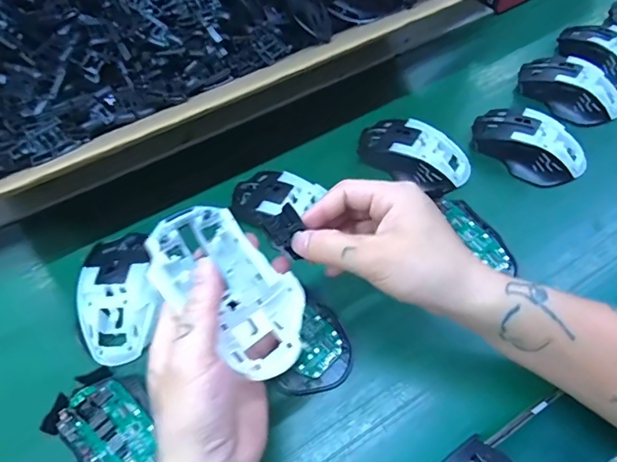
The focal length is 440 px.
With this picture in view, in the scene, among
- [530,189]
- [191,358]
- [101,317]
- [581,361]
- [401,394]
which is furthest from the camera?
[530,189]

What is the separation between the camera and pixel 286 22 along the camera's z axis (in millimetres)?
465

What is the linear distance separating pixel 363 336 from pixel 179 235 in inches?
6.78

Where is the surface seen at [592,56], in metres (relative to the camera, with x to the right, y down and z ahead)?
(0.324, -0.199, 0.486)

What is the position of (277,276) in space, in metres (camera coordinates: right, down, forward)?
(-0.020, 0.029, 0.289)

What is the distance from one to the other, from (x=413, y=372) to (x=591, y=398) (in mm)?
122

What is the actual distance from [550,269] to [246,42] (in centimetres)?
36.0

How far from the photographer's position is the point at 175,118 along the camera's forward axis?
475mm

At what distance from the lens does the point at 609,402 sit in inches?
10.76

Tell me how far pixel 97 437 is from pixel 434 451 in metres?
0.246

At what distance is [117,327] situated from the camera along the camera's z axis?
37.4 centimetres

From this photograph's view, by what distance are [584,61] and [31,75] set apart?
1.775 feet

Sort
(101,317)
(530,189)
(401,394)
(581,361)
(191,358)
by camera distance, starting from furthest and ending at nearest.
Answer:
(530,189) → (101,317) → (401,394) → (581,361) → (191,358)

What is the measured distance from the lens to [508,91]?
0.511m

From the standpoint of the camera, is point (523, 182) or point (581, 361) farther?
point (523, 182)

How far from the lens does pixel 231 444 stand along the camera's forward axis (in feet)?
0.806

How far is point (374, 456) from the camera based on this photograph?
0.320 metres

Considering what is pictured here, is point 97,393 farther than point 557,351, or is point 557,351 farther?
point 97,393

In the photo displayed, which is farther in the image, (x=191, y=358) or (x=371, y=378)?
(x=371, y=378)

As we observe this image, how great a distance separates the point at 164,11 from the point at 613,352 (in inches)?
17.95

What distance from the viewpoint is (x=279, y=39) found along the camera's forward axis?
44.0cm

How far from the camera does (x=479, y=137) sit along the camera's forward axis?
44.9cm

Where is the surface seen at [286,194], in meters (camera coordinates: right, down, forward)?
(-0.019, -0.034, 0.412)
